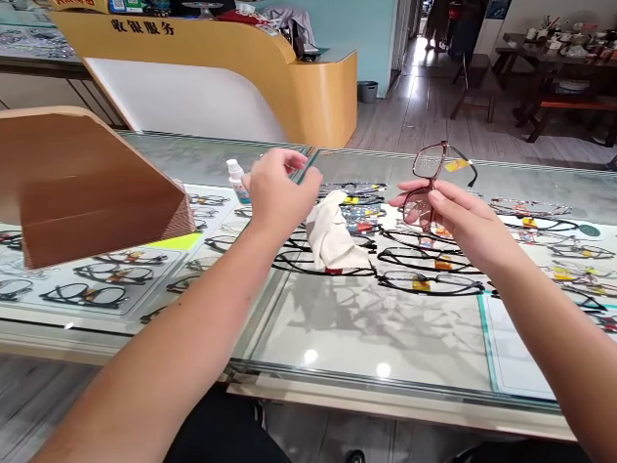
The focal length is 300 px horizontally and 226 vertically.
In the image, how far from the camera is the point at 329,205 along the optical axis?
0.487 m

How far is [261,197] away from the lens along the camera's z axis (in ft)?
1.253

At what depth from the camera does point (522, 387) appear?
489mm

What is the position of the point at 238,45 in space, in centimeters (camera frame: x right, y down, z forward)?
(-38.1, -129.3, 149.7)

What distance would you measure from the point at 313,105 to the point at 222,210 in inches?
53.14

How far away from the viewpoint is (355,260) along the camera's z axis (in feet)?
1.417

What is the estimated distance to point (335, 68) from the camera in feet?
5.383

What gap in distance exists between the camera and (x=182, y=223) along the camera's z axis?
0.535 meters

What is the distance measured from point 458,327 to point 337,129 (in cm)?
189.4

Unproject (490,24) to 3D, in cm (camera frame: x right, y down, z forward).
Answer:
(239.4, -367.1, 307.5)

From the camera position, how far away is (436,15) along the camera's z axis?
3993 millimetres

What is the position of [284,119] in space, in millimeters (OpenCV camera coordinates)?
(-162, -946, 1874)

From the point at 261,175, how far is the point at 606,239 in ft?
2.820

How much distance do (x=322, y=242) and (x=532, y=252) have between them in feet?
1.853

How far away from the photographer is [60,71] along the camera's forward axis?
8.462 ft

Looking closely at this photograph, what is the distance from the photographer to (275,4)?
2426 millimetres
